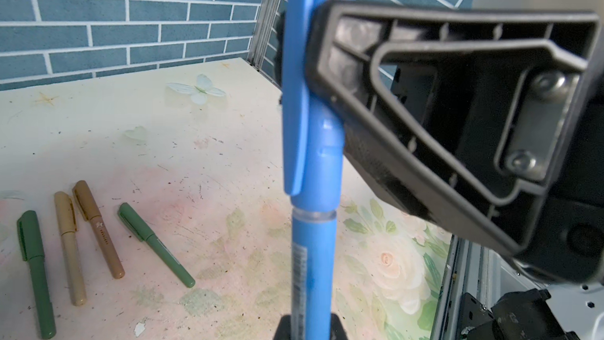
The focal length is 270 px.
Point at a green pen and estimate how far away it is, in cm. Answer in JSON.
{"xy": [35, 269], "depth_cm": 27.5}
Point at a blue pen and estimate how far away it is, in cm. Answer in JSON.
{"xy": [314, 273], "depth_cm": 6.8}
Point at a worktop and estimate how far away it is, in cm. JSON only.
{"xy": [184, 141], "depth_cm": 47.6}
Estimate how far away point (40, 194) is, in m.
0.329
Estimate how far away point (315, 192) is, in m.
0.063
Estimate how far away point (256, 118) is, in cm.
60.7
